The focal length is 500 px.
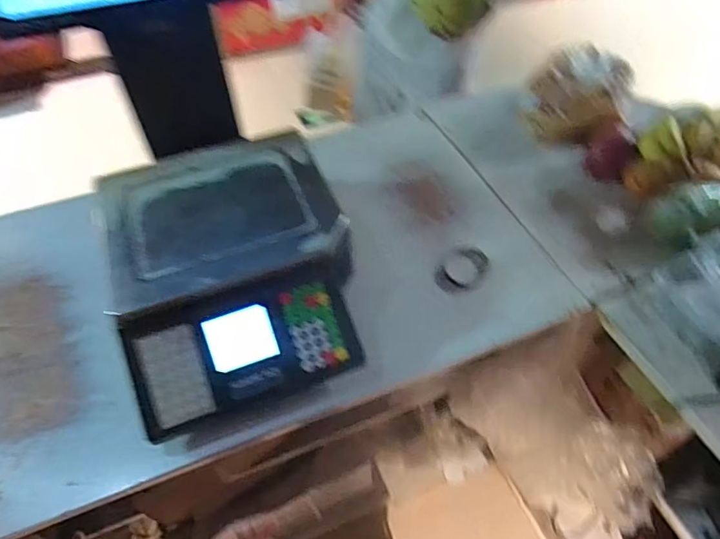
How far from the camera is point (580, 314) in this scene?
2.771ft

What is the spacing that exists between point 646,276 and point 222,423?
2.386ft

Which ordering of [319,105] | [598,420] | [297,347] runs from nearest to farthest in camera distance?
[297,347] → [598,420] → [319,105]

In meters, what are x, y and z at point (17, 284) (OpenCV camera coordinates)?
(-0.609, 0.027, 0.882)

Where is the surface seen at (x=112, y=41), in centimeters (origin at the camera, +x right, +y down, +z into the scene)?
(-34.7, -32.0, 69.7)

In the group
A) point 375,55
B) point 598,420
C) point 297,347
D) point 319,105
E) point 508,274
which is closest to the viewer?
point 297,347

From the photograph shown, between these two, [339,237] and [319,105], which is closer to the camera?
[339,237]

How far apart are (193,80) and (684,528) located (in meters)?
1.189

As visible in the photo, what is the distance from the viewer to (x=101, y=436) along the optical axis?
2.324 ft

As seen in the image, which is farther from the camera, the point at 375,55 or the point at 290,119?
the point at 290,119

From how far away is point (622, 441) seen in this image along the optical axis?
933mm

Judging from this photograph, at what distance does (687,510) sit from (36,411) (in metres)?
1.151

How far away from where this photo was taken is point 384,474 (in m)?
1.351

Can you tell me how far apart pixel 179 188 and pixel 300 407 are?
389 millimetres

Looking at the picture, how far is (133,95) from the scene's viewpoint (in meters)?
0.765

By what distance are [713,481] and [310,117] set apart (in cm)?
208.0

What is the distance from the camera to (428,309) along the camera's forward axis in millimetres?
818

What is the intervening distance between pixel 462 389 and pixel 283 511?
0.501 meters

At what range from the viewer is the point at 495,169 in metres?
1.036

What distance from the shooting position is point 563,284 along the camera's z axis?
0.867m

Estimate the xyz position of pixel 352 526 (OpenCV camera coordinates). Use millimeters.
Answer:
(-20, 699, 1350)

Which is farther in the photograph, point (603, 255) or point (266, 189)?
point (603, 255)

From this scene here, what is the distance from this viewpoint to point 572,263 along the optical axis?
0.896 metres
